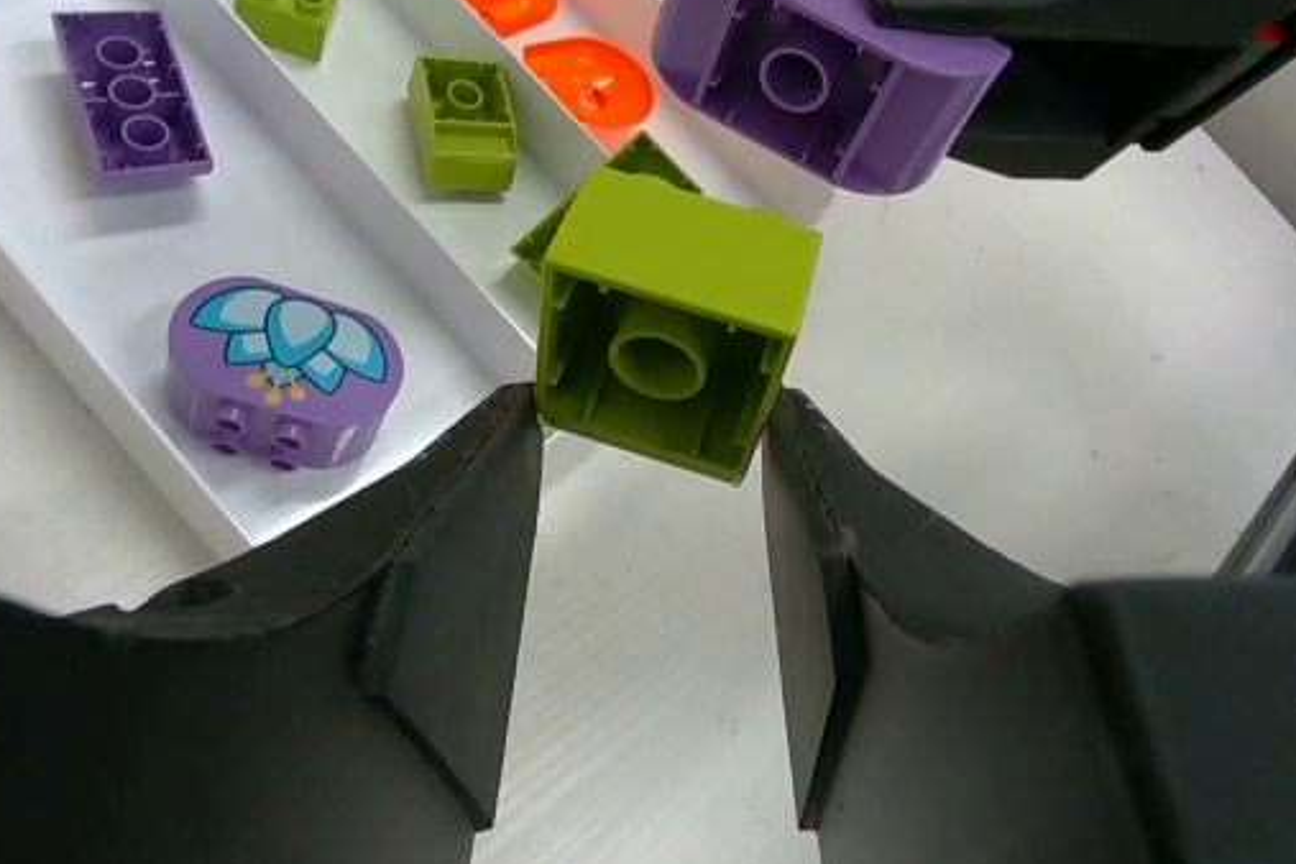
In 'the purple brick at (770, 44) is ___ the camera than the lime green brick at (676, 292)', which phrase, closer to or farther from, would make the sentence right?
farther from
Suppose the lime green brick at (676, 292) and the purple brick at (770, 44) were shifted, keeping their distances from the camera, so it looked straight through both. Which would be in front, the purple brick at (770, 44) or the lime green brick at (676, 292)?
the lime green brick
